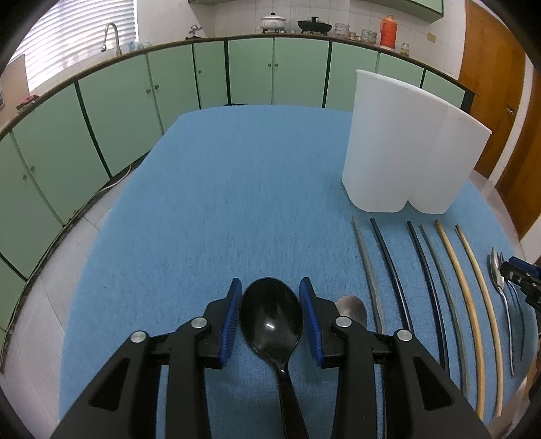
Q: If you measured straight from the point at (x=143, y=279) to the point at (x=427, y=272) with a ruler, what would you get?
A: 0.229 metres.
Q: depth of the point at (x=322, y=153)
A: 0.243 metres.
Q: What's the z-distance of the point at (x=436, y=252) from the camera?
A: 0.148 metres.
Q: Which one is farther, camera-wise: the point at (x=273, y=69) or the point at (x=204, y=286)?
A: The point at (x=273, y=69).
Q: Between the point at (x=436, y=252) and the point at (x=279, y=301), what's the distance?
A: 0.157 metres.
